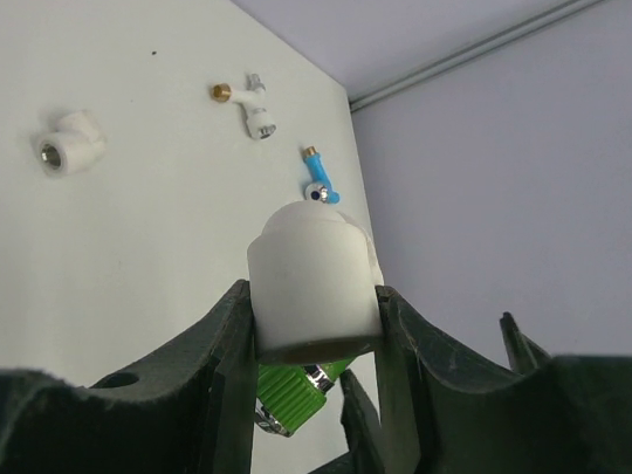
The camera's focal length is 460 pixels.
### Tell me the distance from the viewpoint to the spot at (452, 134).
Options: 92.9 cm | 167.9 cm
92.9 cm

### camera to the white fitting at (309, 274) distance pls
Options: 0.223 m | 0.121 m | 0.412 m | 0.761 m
0.121 m

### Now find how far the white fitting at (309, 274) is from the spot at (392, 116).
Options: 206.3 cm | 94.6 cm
94.6 cm

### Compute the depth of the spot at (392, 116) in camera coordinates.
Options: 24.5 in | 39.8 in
39.8 in

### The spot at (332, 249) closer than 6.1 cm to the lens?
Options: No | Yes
No

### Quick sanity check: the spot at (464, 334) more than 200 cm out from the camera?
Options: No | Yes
No

